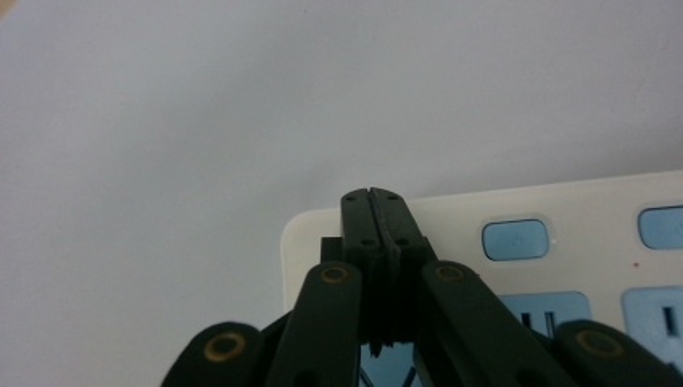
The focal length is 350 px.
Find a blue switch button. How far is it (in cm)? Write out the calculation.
Location: (516, 239)
Endpoints: (482, 240), (548, 240)
Size in pixels = 548 − 482 = 66 px
Physical size ≈ 1.9 cm
Depth = focal length × physical size / size in pixels = 350 × 1.9 / 66 = 10.1 cm
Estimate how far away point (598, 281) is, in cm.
9.9
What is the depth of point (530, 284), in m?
0.10
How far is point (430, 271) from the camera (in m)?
0.07
